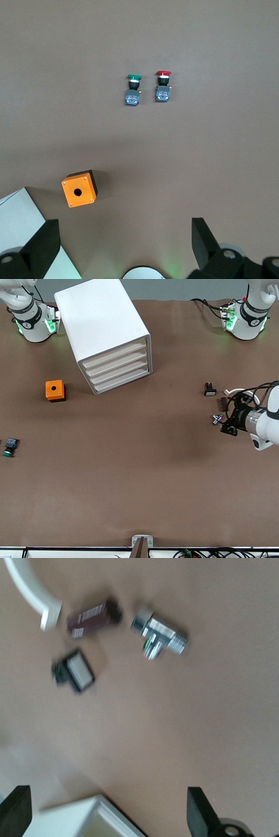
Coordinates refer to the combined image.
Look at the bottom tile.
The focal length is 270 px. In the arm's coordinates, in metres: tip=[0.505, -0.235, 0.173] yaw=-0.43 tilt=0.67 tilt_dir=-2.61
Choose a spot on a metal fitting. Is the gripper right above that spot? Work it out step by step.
Metal fitting: pixel (158, 636)
Where the gripper would land: (182, 670)
Gap right in the image ~ -0.024 m
Gap up in the image ~ 0.044 m
Image right, in the arm's axes = (cos(yaw), sin(yaw)) = (cos(-0.43), sin(-0.43)) = (0.909, -0.417)
Image up, in the arm's axes = (-sin(yaw), cos(yaw)) = (0.417, 0.909)
Move = gap right * image right + gap up * image up = -0.024 * (0.909, -0.417) + 0.044 * (0.417, 0.909) = (-0.003, 0.050) m
Goal = tip + move = (0.505, -0.235) + (-0.003, 0.050) = (0.502, -0.185) m
Length of the move = sqrt((-0.003)**2 + 0.050**2) = 0.050 m
Lined up (within 0.02 m)? 0.050 >= 0.02, so no
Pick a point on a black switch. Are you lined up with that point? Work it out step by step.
Black switch: pixel (73, 670)
Where the gripper would land: (182, 670)
Gap right in the image ~ -0.132 m
Gap up in the image ~ -0.017 m
Image right, in the arm's axes = (cos(yaw), sin(yaw)) = (cos(-0.43), sin(-0.43)) = (0.909, -0.417)
Image up, in the arm's axes = (-sin(yaw), cos(yaw)) = (0.417, 0.909)
Move = gap right * image right + gap up * image up = -0.132 * (0.909, -0.417) + (-0.017) * (0.417, 0.909) = (-0.127, 0.040) m
Goal = tip + move = (0.505, -0.235) + (-0.127, 0.040) = (0.378, -0.195) m
Length of the move = sqrt((-0.127)**2 + 0.040**2) = 0.133 m
Lined up (within 0.02 m)? 0.133 >= 0.02, so no
